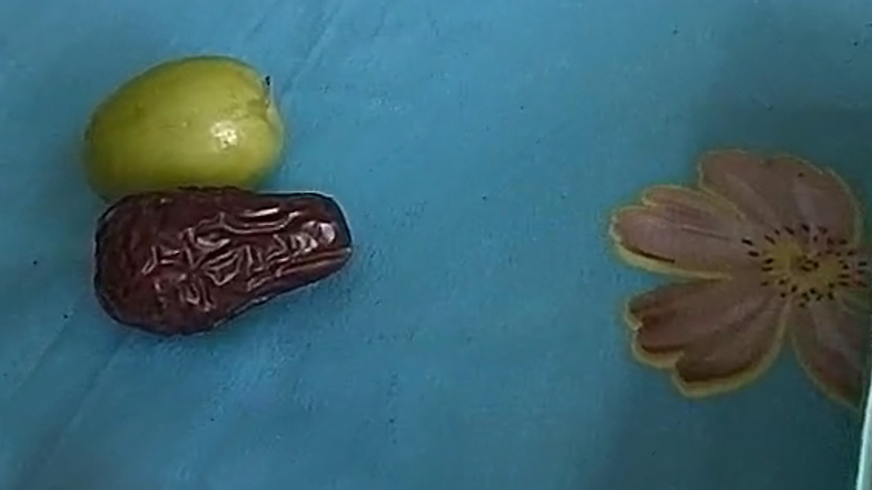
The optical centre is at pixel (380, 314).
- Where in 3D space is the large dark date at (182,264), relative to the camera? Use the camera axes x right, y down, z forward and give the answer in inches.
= (-1.6, -0.6, 7.5)
